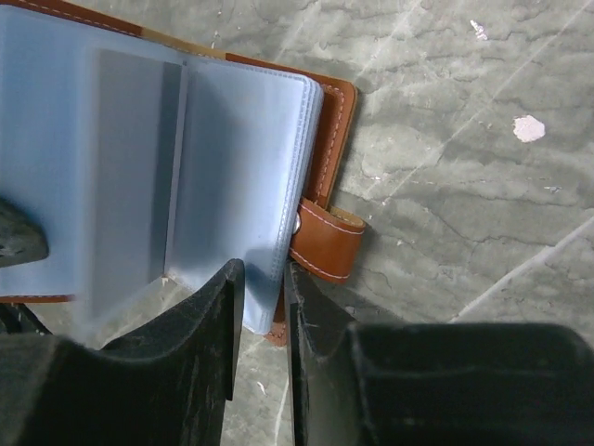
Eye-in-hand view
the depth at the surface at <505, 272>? 118 millimetres.
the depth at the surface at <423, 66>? 120 millimetres.
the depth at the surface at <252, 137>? 137 millimetres.
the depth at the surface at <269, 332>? 162 millimetres.
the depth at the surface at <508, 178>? 114 millimetres.
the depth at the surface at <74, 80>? 112 millimetres.
